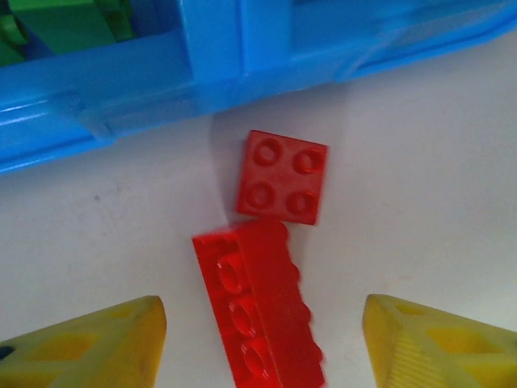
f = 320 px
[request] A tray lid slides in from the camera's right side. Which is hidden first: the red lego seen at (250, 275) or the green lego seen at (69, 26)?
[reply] the red lego
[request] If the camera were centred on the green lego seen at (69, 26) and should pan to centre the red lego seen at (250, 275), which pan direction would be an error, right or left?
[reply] left
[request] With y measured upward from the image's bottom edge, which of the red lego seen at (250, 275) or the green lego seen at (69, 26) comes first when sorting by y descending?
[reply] the green lego
